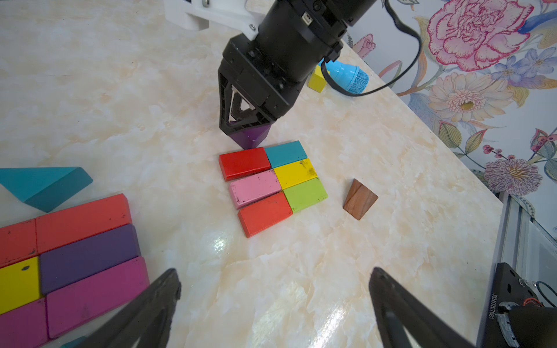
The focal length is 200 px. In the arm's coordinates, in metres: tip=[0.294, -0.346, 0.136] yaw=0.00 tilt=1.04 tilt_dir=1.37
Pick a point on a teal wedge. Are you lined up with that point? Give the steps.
Teal wedge: pixel (45, 184)
Spot straight below the gripper: (235, 286)
Error right in the picture ≈ -0.167 m
Error up in the picture ≈ 0.067 m
Picture right, in the arm's axes = (cos(yaw), sin(yaw)) = (cos(0.00), sin(0.00)) = (1.000, 0.000)
Picture up, in the arm's axes = (-sin(yaw), cos(yaw)) = (0.000, 1.000)
Move = error right × picture right + error up × picture up = -0.167 × (1.000, 0.000) + 0.067 × (0.000, 1.000) = (-0.167, 0.067) m
New position = tip + move = (0.294, -0.346) + (-0.167, 0.067) = (0.127, -0.279) m
Distance to move = √((-0.167)² + 0.067²) = 0.180 m
Lined up (within 0.02 m)? 0.180 ≥ 0.02, so no
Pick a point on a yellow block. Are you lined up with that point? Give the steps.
Yellow block: pixel (316, 80)
Spot straight below the gripper: (235, 286)
Error right in the picture ≈ 0.116 m
Error up in the picture ≈ 0.319 m
Picture right, in the arm's axes = (cos(yaw), sin(yaw)) = (cos(0.00), sin(0.00)) = (1.000, 0.000)
Picture up, in the arm's axes = (-sin(yaw), cos(yaw)) = (0.000, 1.000)
Move = error right × picture right + error up × picture up = 0.116 × (1.000, 0.000) + 0.319 × (0.000, 1.000) = (0.116, 0.319) m
New position = tip + move = (0.294, -0.346) + (0.116, 0.319) = (0.410, -0.027) m
Distance to move = √(0.116² + 0.319²) = 0.339 m
Lined up (within 0.02 m)? 0.339 ≥ 0.02, so no
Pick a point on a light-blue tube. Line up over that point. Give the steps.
Light-blue tube: pixel (347, 76)
Spot straight below the gripper: (235, 286)
Error right in the picture ≈ 0.174 m
Error up in the picture ≈ 0.334 m
Picture right, in the arm's axes = (cos(yaw), sin(yaw)) = (cos(0.00), sin(0.00)) = (1.000, 0.000)
Picture up, in the arm's axes = (-sin(yaw), cos(yaw)) = (0.000, 1.000)
Move = error right × picture right + error up × picture up = 0.174 × (1.000, 0.000) + 0.334 × (0.000, 1.000) = (0.174, 0.334) m
New position = tip + move = (0.294, -0.346) + (0.174, 0.334) = (0.468, -0.012) m
Distance to move = √(0.174² + 0.334²) = 0.377 m
Lined up before moving (within 0.02 m)? 0.377 ≥ 0.02, so no
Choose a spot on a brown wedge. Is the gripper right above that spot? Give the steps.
Brown wedge: pixel (360, 199)
Spot straight below the gripper: (235, 286)
Error right in the picture ≈ 0.163 m
Error up in the picture ≈ 0.102 m
Picture right, in the arm's axes = (cos(yaw), sin(yaw)) = (cos(0.00), sin(0.00)) = (1.000, 0.000)
Picture up, in the arm's axes = (-sin(yaw), cos(yaw)) = (0.000, 1.000)
Move = error right × picture right + error up × picture up = 0.163 × (1.000, 0.000) + 0.102 × (0.000, 1.000) = (0.163, 0.102) m
New position = tip + move = (0.294, -0.346) + (0.163, 0.102) = (0.457, -0.244) m
Distance to move = √(0.163² + 0.102²) = 0.192 m
Lined up (within 0.02 m)? 0.192 ≥ 0.02, so no
